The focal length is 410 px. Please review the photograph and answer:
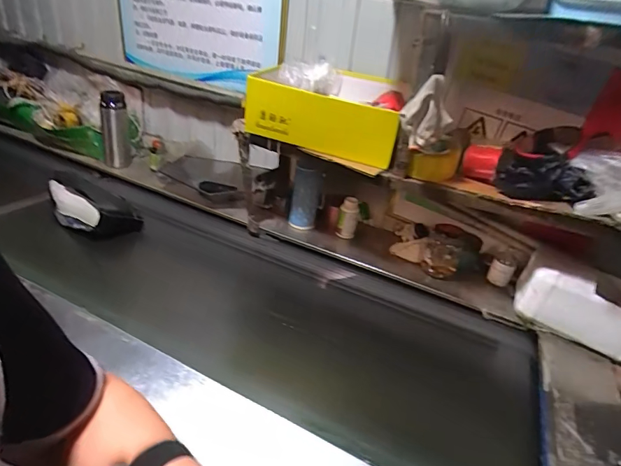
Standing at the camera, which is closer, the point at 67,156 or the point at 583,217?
the point at 583,217

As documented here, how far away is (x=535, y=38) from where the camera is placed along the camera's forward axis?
67.8 cm

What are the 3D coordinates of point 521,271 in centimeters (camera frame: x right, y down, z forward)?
(52.9, 9.7, 103.1)

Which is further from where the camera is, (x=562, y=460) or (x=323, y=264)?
(x=323, y=264)

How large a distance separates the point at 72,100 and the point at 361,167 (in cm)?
104.2

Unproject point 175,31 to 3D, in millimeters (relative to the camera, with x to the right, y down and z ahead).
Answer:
(-383, -572, 1169)

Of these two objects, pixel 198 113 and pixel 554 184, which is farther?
pixel 198 113

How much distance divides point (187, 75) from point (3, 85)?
711mm

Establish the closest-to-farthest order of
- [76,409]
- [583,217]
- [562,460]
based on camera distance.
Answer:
[76,409]
[562,460]
[583,217]

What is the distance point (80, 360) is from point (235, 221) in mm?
805

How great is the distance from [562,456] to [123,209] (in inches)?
39.61

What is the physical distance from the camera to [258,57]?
1092 millimetres

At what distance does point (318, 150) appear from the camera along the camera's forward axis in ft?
2.949

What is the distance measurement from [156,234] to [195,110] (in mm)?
427

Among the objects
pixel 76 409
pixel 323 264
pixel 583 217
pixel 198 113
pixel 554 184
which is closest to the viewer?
pixel 76 409

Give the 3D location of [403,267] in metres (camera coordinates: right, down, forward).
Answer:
(0.232, 0.087, 1.027)

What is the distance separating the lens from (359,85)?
0.980 metres

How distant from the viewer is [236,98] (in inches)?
45.33

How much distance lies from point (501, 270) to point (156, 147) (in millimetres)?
1053

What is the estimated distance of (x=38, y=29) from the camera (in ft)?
4.657

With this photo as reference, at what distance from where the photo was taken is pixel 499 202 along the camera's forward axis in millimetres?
773

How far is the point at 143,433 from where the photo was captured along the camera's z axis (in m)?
0.316

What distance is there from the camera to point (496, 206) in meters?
0.782
